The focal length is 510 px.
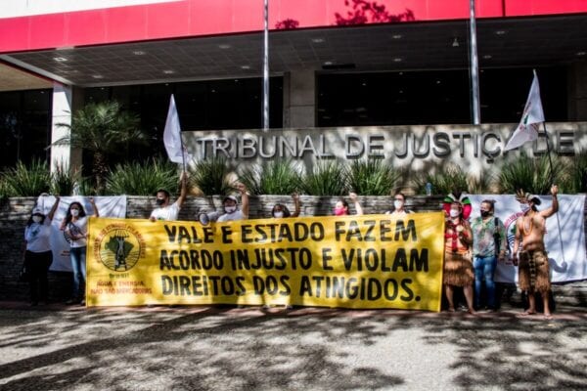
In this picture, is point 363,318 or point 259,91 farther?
point 259,91

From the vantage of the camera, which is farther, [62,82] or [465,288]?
[62,82]

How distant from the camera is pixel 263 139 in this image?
38.8 ft

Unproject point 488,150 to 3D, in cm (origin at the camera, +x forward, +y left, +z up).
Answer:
(1095, -421, 98)

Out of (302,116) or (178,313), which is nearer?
(178,313)

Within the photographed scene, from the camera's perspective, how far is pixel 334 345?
587 cm

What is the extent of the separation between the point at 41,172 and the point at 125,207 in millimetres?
3180

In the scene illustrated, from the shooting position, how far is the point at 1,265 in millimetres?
10625

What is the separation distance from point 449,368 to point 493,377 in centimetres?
43

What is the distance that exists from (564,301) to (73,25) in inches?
632

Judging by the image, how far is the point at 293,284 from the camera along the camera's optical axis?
26.4 ft

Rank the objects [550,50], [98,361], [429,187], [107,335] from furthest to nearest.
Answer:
[550,50] > [429,187] > [107,335] > [98,361]

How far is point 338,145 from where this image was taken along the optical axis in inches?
461

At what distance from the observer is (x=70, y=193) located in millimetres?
11859

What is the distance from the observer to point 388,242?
307 inches

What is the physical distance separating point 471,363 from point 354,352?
1.21 m

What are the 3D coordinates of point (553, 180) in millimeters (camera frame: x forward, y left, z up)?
(9289, -4750, 277)

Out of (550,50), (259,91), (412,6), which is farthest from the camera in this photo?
(259,91)

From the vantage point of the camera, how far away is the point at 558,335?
20.3 ft

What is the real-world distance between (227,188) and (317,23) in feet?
22.0

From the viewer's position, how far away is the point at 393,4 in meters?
14.7

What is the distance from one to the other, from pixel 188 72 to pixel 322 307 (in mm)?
15391

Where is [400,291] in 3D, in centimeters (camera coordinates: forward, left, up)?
(768, -162, -146)
